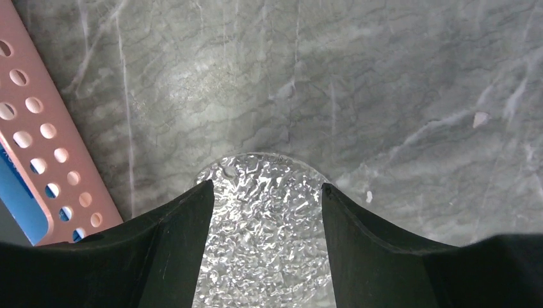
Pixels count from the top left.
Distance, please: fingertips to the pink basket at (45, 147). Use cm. 12.0
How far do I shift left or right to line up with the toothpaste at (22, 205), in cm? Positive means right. -14.4
